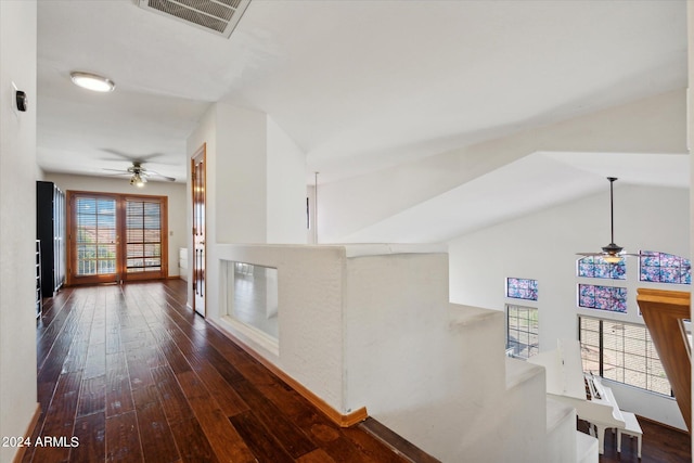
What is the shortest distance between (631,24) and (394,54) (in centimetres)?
146

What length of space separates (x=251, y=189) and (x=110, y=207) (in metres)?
5.28

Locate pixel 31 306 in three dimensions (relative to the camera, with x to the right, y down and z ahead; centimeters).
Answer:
(-142, 34, 139)

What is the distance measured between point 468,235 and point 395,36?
332 inches

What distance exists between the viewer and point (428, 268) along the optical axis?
6.03 feet

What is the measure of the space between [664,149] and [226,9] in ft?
12.5

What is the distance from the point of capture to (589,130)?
10.9 feet

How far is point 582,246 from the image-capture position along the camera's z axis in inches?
296

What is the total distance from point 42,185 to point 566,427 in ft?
24.9

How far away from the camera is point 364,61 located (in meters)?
2.39

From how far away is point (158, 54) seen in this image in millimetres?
2318

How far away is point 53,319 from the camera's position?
3318mm

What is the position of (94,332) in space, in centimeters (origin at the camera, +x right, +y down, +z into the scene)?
(-233, 93, 285)

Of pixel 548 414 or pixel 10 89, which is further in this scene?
pixel 548 414

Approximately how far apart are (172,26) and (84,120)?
2.55 m

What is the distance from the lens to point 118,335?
2732 mm

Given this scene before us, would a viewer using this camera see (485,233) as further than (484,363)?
Yes

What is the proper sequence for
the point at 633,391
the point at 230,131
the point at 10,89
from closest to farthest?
the point at 10,89
the point at 230,131
the point at 633,391

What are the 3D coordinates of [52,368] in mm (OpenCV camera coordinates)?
(-1942, 901, 2037)

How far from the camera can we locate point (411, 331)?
1720 millimetres

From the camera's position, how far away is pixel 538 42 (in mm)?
2102

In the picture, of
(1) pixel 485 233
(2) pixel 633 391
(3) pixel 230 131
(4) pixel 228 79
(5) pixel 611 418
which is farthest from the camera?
(1) pixel 485 233

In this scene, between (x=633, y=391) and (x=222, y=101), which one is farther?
(x=633, y=391)
